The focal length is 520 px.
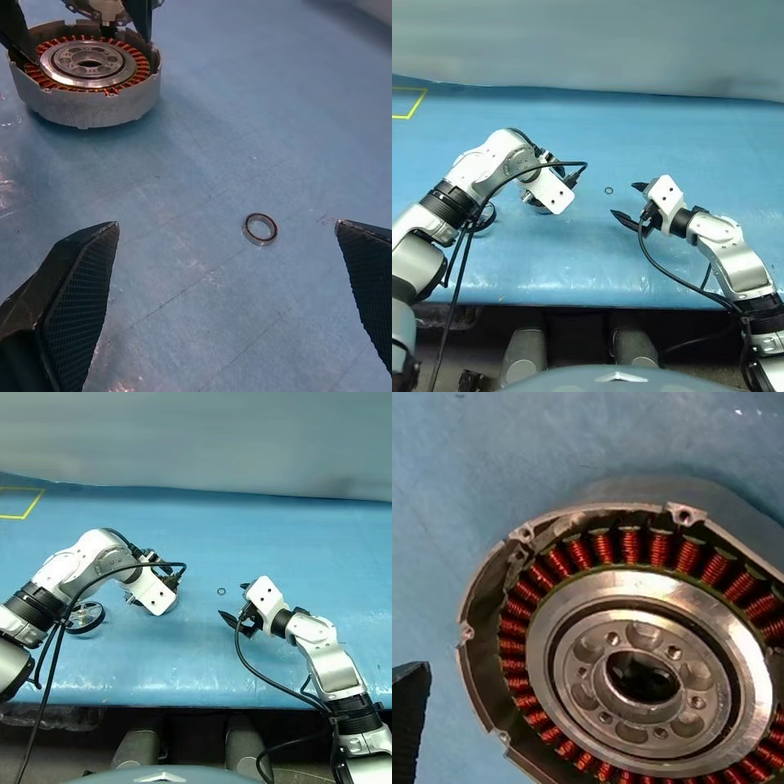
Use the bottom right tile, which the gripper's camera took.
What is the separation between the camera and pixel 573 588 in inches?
4.71

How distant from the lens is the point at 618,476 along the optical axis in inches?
5.23

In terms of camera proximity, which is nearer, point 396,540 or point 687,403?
point 687,403

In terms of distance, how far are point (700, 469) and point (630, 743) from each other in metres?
0.07

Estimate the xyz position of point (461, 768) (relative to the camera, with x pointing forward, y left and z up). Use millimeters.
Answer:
(225, 57, -82)

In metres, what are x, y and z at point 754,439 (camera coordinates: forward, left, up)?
(0.120, -0.038, 0.034)

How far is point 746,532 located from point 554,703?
7.0 centimetres

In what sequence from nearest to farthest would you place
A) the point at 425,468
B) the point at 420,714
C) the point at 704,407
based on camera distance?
the point at 420,714 → the point at 704,407 → the point at 425,468

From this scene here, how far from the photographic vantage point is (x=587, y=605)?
0.396 feet

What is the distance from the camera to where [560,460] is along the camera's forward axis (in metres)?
0.14

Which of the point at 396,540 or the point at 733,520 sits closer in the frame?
the point at 733,520

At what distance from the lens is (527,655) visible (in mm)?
137

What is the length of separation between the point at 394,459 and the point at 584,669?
0.09 meters

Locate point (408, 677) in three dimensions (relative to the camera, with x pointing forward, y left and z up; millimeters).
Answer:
(91, 33, -16)

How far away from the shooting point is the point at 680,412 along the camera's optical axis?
123 millimetres

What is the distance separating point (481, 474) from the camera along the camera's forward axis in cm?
14.6

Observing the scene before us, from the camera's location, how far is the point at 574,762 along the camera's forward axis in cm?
15.2

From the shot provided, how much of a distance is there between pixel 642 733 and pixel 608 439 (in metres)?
0.08

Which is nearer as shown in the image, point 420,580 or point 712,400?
point 712,400

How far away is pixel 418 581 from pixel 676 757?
4.08 inches

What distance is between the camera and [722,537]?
0.11 metres

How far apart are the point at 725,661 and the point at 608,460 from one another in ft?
0.19

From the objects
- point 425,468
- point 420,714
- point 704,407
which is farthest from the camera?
point 425,468
